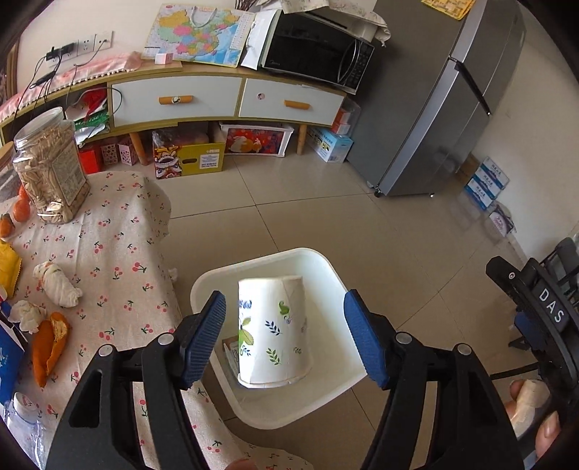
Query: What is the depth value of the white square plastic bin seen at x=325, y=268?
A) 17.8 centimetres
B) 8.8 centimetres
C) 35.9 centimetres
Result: C)
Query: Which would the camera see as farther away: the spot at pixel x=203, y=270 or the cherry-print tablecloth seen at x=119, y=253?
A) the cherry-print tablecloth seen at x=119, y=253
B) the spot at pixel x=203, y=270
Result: B)
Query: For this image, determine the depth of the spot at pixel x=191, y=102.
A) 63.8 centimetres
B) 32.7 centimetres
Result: A)
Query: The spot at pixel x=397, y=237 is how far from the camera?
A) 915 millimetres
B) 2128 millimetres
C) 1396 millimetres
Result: A)
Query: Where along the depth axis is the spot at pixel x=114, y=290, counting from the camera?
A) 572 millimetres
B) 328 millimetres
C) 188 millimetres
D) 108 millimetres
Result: C)
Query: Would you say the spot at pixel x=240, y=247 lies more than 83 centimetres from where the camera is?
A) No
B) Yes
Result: A)
